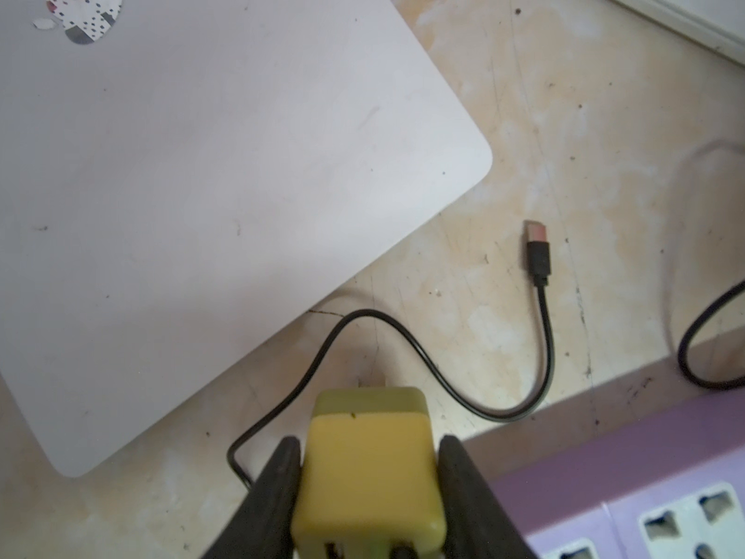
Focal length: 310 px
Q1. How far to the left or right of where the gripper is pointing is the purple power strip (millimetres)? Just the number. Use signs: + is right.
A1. 129

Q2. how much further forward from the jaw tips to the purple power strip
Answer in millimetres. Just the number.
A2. 11

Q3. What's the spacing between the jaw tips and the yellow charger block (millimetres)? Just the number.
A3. 15

